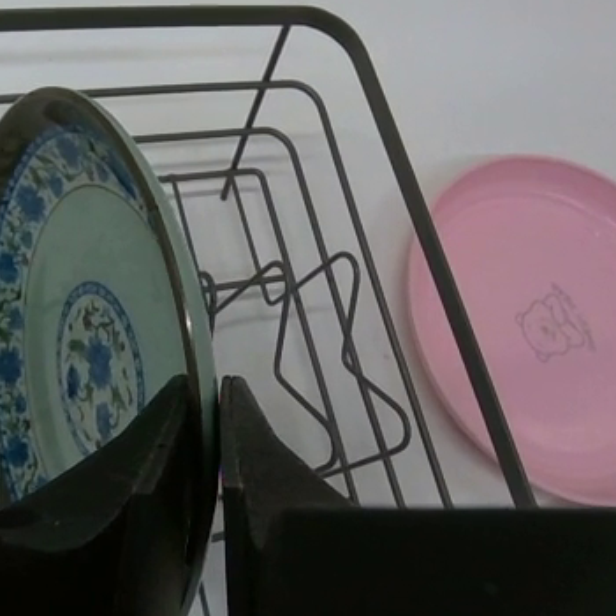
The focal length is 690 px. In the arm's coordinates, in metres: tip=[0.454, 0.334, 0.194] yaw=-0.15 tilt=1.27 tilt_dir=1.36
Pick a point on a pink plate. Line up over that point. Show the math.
Pink plate: pixel (595, 314)
Going straight down, the gripper lands at: (206, 393)
Gap right in the picture: about 0.254 m
Gap up in the picture: about 0.111 m
Picture right, in the arm's axes = (cos(yaw), sin(yaw)) = (cos(-0.15), sin(-0.15)) = (0.989, -0.149)
Picture up, in the arm's axes = (-sin(yaw), cos(yaw)) = (0.149, 0.989)
Move = gap right * picture right + gap up * picture up = 0.254 * (0.989, -0.149) + 0.111 * (0.149, 0.989) = (0.268, 0.072) m
Goal = tip + move = (0.454, 0.334) + (0.268, 0.072) = (0.722, 0.406) m
Distance to move = sqrt(0.268^2 + 0.072^2) = 0.278 m
Lined up to begin with (within 0.02 m)? 0.278 >= 0.02, so no
